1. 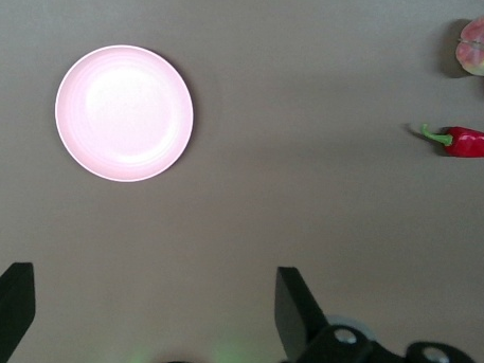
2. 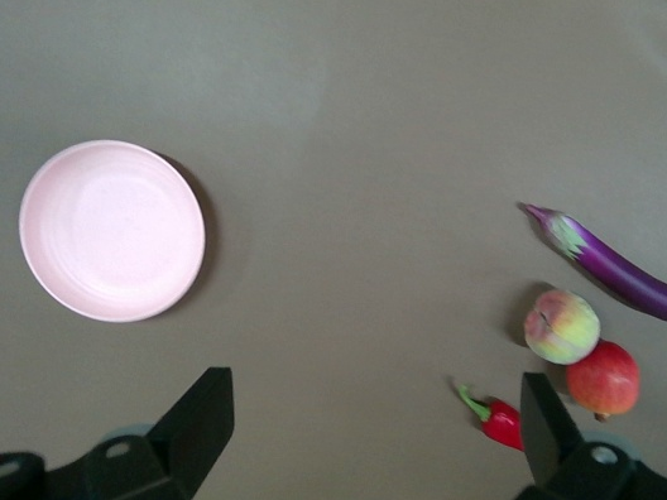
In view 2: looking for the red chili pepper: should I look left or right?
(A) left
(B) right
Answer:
(B) right
